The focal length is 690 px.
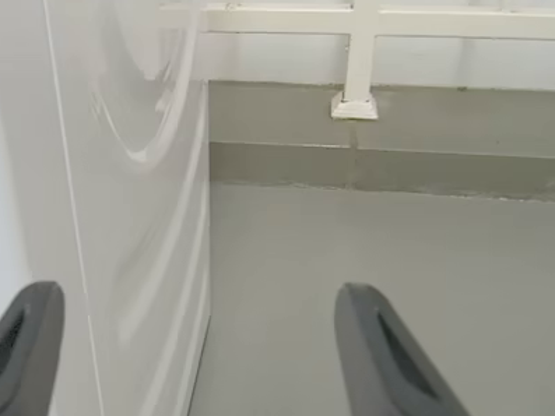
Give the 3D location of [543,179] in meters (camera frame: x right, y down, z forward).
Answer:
(0.371, -0.041, 1.039)

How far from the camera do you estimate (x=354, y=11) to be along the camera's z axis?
101.9 cm

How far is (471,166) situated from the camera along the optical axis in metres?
1.033

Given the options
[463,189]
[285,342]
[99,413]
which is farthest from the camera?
[463,189]

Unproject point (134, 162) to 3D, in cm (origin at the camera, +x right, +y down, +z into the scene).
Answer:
(-8.1, -2.5, 37.9)

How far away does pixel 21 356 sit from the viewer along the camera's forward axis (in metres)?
0.081

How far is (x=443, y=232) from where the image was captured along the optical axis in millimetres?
966

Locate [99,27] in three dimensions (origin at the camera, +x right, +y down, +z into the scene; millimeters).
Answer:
(-80, -81, 298)

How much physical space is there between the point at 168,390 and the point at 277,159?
547 mm

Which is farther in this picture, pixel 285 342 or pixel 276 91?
pixel 276 91

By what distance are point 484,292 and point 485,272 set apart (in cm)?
4.1

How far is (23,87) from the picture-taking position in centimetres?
22.3

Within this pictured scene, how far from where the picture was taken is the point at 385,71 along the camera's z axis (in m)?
1.185

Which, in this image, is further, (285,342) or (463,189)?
(463,189)

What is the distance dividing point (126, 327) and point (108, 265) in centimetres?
5.8

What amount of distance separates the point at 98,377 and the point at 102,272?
0.053m

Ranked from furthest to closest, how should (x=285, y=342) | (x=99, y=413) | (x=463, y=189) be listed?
(x=463, y=189), (x=285, y=342), (x=99, y=413)

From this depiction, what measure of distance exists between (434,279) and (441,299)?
1.45 inches

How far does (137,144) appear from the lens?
0.383 metres

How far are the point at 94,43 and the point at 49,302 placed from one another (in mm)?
220

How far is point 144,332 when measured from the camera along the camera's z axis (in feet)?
1.441

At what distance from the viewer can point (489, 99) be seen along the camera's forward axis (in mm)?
1183
